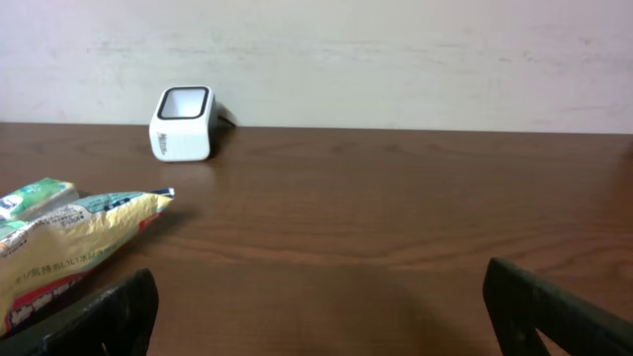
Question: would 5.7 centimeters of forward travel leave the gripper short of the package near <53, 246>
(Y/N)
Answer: Y

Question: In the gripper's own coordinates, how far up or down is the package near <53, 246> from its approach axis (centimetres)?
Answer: In the gripper frame, the vertical correction needed to align with the package near <53, 246> is 8.2 centimeters down.

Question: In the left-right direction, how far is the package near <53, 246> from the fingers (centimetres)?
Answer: The TCP must translate sideways to align with the package near <53, 246>, by 20.4 centimeters left.

